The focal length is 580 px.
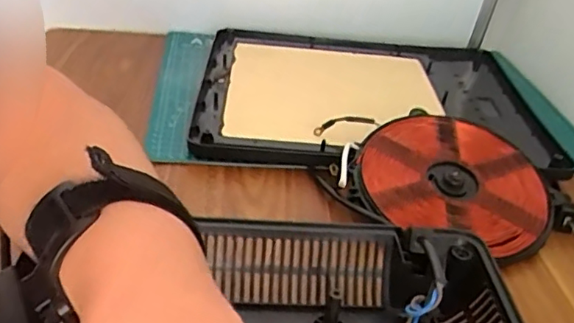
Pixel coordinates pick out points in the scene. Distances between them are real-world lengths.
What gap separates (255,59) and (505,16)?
0.342 metres

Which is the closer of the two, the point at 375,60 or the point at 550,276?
the point at 550,276

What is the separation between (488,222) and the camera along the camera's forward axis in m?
0.446

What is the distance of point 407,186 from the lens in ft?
1.500

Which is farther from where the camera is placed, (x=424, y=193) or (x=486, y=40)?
(x=486, y=40)

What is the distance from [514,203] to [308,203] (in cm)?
16.4

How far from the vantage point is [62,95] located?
31.8 centimetres

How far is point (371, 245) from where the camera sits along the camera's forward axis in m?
0.362

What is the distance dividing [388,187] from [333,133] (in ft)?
0.331

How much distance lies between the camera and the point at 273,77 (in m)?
0.721

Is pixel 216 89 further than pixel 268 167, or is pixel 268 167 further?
pixel 216 89

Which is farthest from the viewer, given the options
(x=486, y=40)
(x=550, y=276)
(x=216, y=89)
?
(x=486, y=40)

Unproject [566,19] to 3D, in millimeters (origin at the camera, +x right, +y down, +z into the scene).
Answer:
(374, -190, 772)

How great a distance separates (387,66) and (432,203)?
299 millimetres

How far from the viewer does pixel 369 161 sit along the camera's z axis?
18.65 inches

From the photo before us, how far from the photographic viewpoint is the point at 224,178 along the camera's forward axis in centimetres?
49.1

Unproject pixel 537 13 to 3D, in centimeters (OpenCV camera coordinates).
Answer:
(32.8, -19.3, 75.4)

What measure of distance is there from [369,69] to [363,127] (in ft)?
0.636

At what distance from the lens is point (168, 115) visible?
0.573 meters

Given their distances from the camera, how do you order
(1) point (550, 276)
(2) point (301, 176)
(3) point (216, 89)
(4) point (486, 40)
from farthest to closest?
(4) point (486, 40) > (3) point (216, 89) > (2) point (301, 176) > (1) point (550, 276)

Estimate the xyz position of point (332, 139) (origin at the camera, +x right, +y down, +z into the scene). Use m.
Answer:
(0.043, -0.021, 0.540)

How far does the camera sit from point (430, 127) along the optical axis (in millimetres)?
515

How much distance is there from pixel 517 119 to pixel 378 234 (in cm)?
32.2
